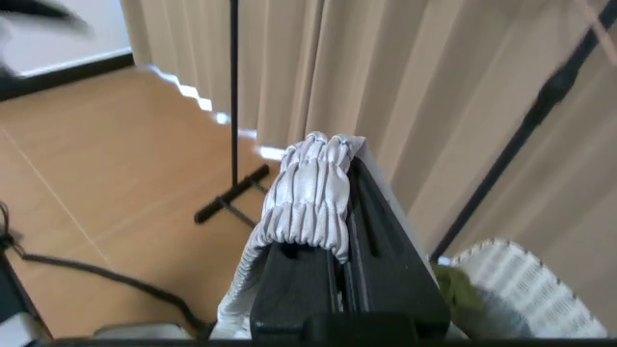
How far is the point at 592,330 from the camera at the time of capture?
1.800ft

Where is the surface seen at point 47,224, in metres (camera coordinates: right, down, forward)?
(-0.863, 0.176, 1.044)

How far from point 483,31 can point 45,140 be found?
1611mm

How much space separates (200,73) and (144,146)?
15.39 inches

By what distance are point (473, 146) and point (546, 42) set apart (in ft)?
0.93

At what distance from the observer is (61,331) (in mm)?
834

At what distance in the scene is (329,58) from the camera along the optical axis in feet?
3.10

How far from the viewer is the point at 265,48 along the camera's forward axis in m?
1.02

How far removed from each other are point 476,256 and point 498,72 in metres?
0.44

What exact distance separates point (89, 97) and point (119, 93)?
5.18 inches

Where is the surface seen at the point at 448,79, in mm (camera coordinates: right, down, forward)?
(365, -234, 792)

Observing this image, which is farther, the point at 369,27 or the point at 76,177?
the point at 76,177

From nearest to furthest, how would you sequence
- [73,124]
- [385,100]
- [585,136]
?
[585,136]
[385,100]
[73,124]

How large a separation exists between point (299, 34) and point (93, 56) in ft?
4.26

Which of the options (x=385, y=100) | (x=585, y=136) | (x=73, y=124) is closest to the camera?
(x=585, y=136)

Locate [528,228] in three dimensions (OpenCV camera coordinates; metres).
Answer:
(0.637, 0.163, 0.882)

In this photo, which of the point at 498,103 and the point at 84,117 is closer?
the point at 498,103

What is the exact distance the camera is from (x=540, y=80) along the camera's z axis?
0.68 metres

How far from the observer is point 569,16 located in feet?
2.00

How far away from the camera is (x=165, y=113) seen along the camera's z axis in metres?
1.50

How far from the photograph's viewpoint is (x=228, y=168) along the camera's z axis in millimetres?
1297

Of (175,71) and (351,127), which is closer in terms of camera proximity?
(351,127)

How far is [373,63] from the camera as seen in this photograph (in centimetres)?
85.0
